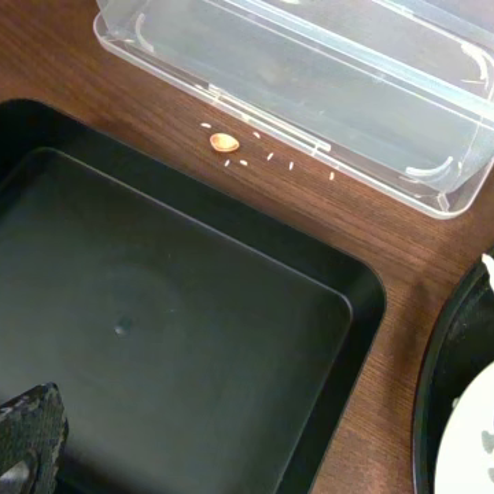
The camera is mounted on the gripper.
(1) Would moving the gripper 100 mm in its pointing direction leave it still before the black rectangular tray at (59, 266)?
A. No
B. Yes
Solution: B. Yes
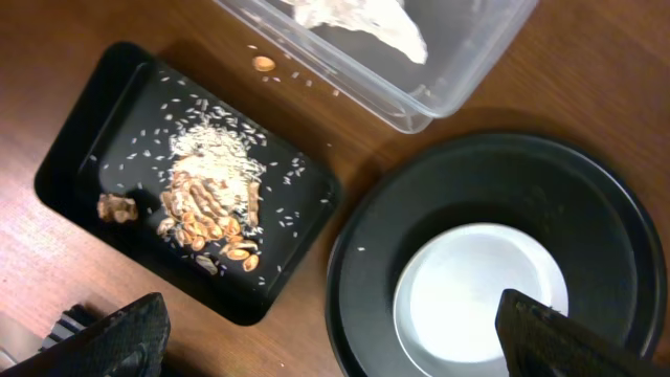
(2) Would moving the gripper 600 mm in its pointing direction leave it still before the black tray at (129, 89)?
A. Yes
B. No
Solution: B. No
